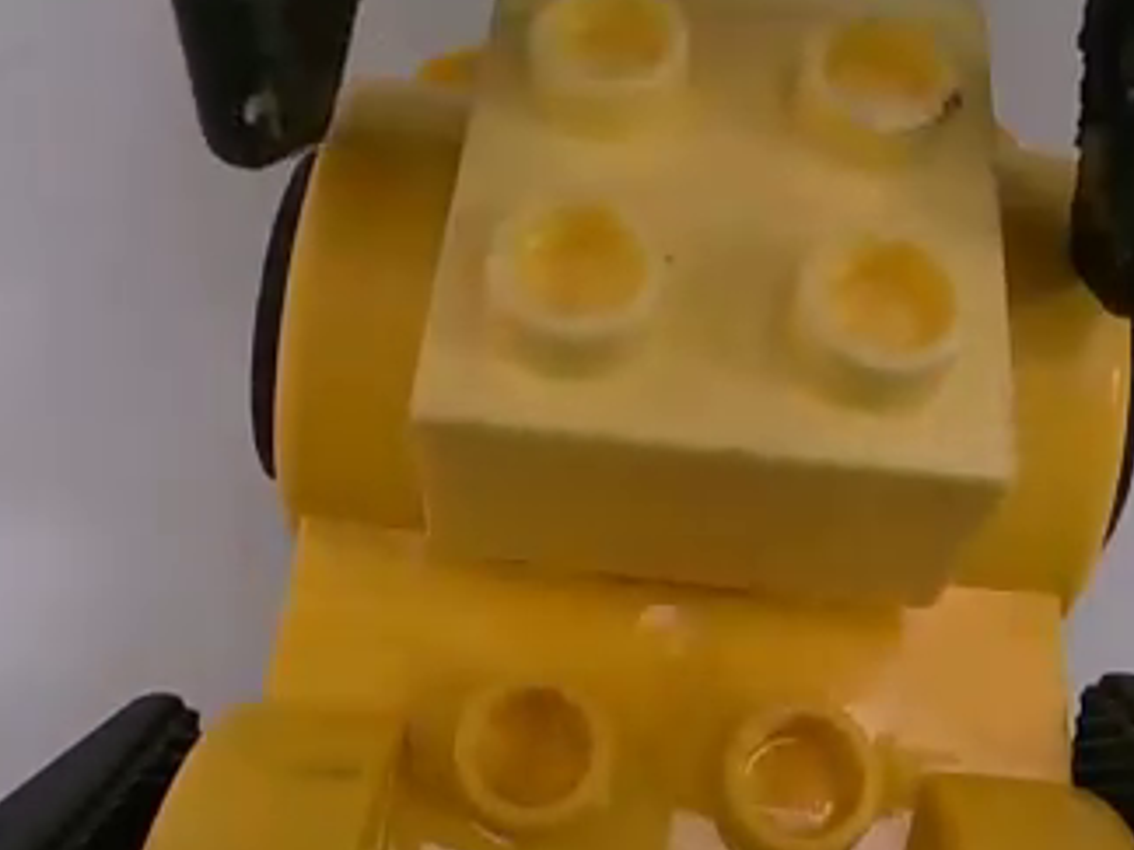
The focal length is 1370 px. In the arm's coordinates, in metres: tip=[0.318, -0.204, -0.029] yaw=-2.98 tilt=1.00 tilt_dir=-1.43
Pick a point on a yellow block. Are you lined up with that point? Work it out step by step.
Yellow block: pixel (719, 341)
Going straight down, the gripper lands at: (635, 764)
Offset right in the image ≈ 0.005 m
Offset up in the image ≈ 0.016 m
Image right, in the arm's axes = (cos(yaw), sin(yaw)) = (cos(-2.98), sin(-2.98)) = (-0.987, -0.161)
Image up, in the arm's axes = (-sin(yaw), cos(yaw)) = (0.161, -0.987)
Move = offset right × image right + offset up × image up = 0.005 × (-0.987, -0.161) + 0.016 × (0.161, -0.987) = (-0.002, -0.017) m
Goal = tip + move = (0.318, -0.204) + (-0.002, -0.017) = (0.316, -0.221) m
Distance to move = √((-0.002)² + (-0.017)²) = 0.017 m
Lined up (within 0.02 m)? 0.017 < 0.02, so yes
